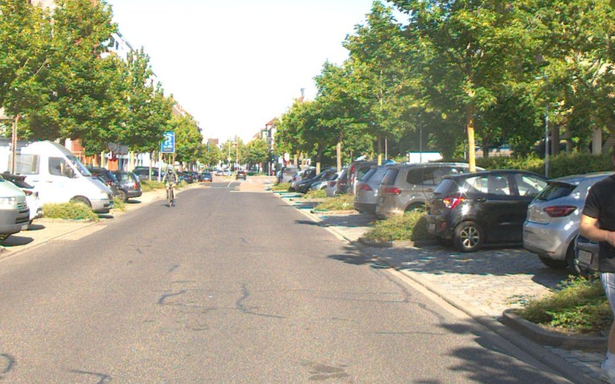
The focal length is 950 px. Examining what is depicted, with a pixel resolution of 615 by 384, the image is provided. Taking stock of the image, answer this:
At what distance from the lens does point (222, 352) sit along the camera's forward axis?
26.5 feet

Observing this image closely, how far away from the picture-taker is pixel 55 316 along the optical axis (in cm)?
1010

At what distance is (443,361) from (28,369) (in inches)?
132

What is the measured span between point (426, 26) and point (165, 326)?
14.1 m

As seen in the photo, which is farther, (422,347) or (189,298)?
(189,298)

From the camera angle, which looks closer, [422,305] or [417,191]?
[422,305]

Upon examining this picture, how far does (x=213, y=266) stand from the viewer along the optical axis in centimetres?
1508

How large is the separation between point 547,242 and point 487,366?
6.26 metres

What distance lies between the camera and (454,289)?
41.0ft

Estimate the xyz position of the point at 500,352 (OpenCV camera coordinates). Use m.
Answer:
(1.69, 1.34, 8.46)

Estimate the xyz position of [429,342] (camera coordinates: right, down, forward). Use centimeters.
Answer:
(111, 130, 873)

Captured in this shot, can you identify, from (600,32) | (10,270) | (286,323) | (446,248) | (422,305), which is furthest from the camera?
(600,32)

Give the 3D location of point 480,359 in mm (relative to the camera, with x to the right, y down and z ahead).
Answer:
(1463, 1347, 8152)

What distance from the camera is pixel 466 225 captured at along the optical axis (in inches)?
718

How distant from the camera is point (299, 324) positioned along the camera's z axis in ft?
31.6

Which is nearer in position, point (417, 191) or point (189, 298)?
point (189, 298)

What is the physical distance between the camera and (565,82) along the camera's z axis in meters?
32.9

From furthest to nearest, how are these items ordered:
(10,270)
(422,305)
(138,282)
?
(10,270) → (138,282) → (422,305)

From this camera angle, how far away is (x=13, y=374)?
7242 millimetres

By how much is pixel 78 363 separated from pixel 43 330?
63.6 inches

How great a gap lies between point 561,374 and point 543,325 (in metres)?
1.40

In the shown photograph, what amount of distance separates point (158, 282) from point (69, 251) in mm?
6281

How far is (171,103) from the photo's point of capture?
61.4 meters
